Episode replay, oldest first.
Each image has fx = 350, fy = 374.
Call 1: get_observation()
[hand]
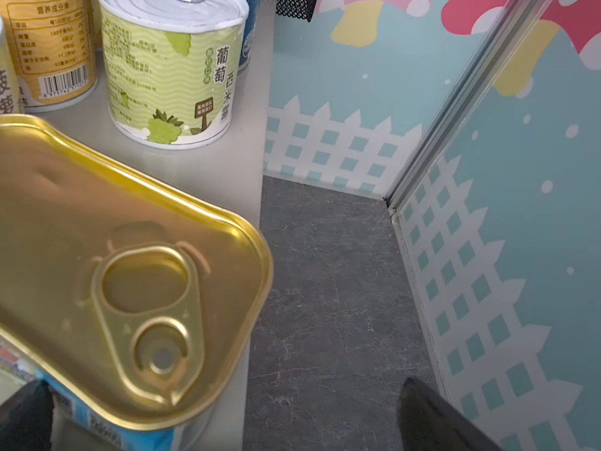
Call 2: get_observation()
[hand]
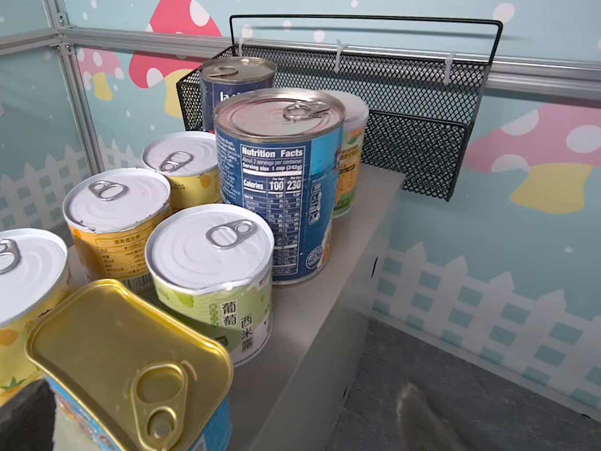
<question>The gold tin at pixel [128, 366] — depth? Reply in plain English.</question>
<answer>It's roughly 14.9 cm from the lens.</answer>
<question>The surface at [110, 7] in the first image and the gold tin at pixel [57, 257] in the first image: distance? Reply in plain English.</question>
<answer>Close to 11.8 cm.</answer>
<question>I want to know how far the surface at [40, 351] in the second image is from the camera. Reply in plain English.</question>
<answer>Estimated at 14.6 cm.</answer>
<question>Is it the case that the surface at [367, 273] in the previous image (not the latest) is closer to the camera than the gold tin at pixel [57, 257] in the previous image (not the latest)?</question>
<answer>No</answer>
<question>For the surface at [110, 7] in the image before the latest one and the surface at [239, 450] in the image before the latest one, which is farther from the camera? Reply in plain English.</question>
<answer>The surface at [110, 7] in the image before the latest one is farther.</answer>
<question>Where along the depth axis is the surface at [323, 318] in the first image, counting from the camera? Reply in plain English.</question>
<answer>Around 56.9 cm.</answer>
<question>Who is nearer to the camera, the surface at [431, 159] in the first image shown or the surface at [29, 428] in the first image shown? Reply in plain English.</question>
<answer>The surface at [29, 428] in the first image shown is closer to the camera.</answer>
